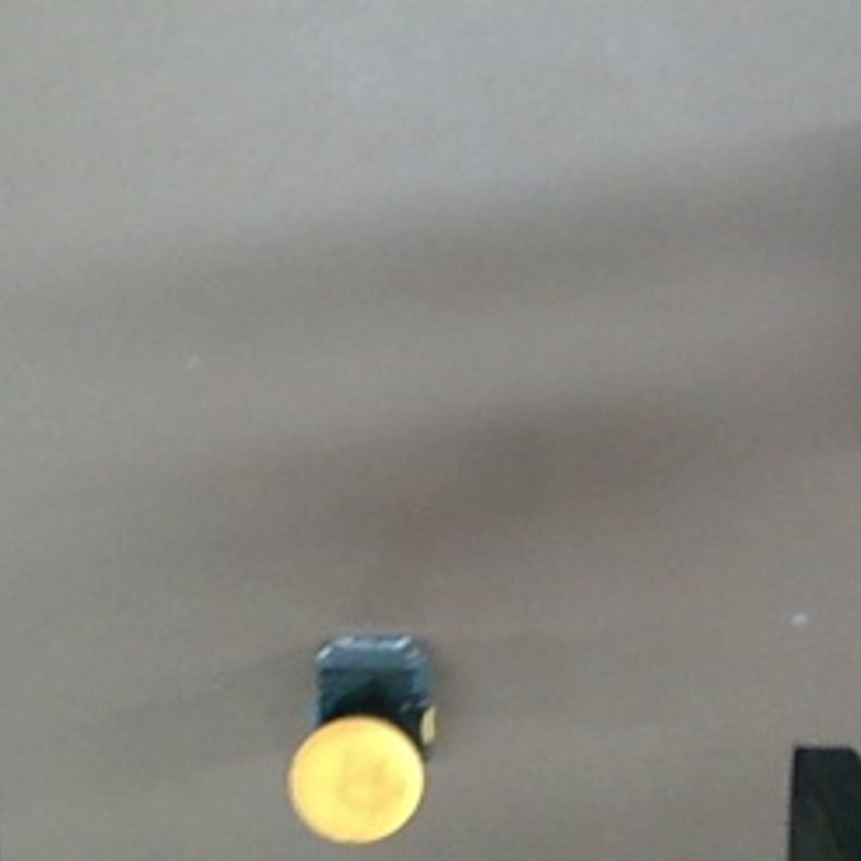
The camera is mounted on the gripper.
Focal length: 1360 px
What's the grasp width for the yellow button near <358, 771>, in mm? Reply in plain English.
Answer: In reality, the yellow button near <358, 771> is 40 mm wide.
